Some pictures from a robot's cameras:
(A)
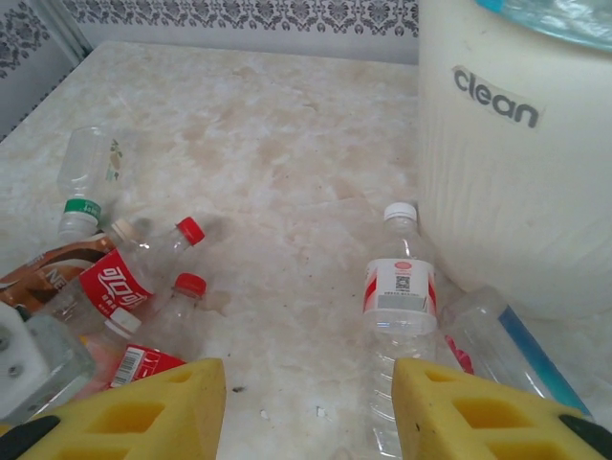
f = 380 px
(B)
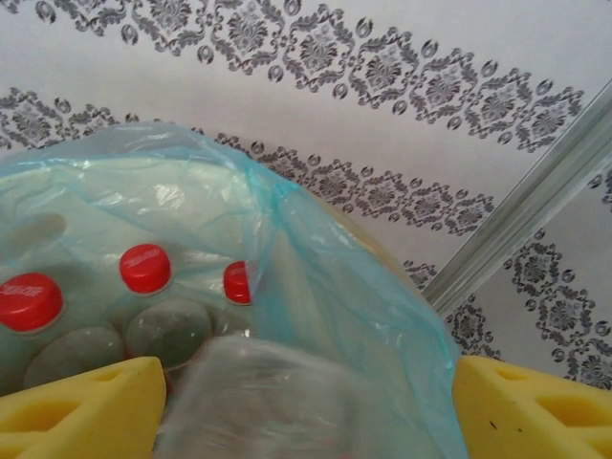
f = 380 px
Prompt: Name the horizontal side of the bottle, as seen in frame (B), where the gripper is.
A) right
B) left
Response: A

